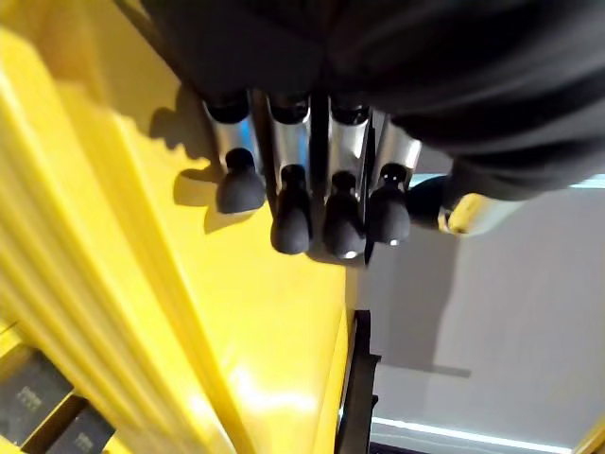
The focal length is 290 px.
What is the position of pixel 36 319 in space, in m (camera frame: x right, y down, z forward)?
(-0.098, 0.027, 0.107)

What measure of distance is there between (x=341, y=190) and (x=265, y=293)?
0.253ft

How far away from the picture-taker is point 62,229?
0.08 m

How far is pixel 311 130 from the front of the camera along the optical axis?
0.336 feet

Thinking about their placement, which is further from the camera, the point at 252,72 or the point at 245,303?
the point at 245,303

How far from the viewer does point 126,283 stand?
0.09m

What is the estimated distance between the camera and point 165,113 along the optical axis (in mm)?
83

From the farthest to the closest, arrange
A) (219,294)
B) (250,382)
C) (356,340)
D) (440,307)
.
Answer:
(440,307)
(356,340)
(250,382)
(219,294)

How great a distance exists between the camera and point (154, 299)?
0.324 feet

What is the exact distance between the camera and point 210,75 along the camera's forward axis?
0.228 feet

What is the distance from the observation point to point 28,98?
6.3cm

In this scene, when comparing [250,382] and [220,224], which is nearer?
[220,224]

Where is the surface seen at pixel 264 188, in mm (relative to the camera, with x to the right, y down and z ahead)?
(-17, -21, 111)

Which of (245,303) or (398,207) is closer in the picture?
(398,207)

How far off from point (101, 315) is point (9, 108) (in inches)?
2.60

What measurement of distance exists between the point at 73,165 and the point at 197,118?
0.04 m

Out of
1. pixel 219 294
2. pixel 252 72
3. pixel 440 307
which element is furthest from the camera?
pixel 440 307

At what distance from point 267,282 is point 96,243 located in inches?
3.45

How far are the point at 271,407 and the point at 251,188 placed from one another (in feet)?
0.48

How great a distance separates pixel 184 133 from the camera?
9.0 centimetres

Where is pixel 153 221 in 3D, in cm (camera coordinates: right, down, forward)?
(-4.4, -0.6, 8.4)

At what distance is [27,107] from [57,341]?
0.09 m

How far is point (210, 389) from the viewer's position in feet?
0.42
